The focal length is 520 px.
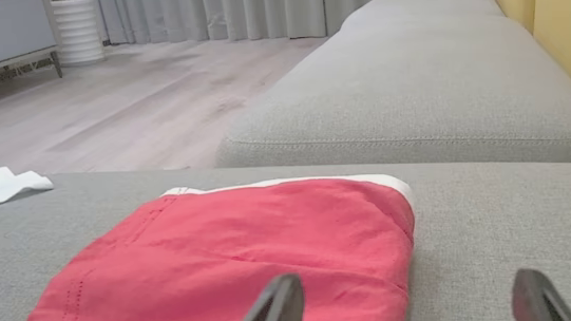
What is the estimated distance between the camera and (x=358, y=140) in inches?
27.36

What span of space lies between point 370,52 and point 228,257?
0.86 metres

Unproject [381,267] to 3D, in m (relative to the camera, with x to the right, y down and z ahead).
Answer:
(0.045, 0.050, 0.241)

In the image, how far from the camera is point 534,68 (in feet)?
2.85

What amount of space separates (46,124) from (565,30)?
2.00 metres

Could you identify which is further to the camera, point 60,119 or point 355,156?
point 60,119

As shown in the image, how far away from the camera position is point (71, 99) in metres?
2.75

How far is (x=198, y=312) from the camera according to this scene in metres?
0.23

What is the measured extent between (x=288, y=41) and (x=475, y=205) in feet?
11.86

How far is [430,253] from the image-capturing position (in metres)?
0.31

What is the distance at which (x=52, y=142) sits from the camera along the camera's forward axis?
2.11 meters

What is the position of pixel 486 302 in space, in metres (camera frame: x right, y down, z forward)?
(0.105, 0.074, 0.256)

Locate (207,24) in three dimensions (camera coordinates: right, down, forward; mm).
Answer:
(-531, -956, 4169)

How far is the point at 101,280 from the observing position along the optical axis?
0.824ft

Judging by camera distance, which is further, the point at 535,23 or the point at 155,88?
the point at 155,88

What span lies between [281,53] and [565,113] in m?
2.82

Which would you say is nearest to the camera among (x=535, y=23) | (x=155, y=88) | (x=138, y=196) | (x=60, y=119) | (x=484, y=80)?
(x=138, y=196)

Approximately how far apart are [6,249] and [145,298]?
203 mm

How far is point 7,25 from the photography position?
2.98 meters

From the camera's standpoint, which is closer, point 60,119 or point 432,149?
point 432,149

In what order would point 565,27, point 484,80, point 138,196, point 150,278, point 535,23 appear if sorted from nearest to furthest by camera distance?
point 150,278
point 138,196
point 484,80
point 565,27
point 535,23

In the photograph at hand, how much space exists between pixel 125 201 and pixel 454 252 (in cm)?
27.9

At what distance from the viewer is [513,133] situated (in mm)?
641
